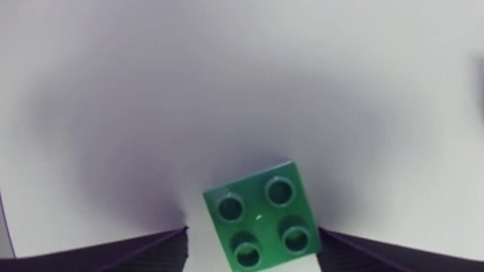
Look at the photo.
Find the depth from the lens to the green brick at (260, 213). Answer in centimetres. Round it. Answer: That's 10 centimetres.
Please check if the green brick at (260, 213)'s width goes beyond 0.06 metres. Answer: No
